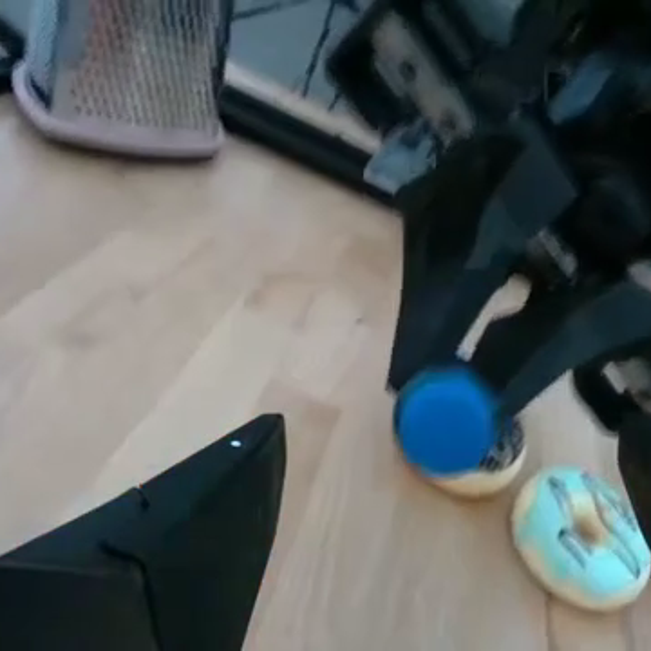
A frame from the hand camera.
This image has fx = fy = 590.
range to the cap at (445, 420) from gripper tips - 4 mm
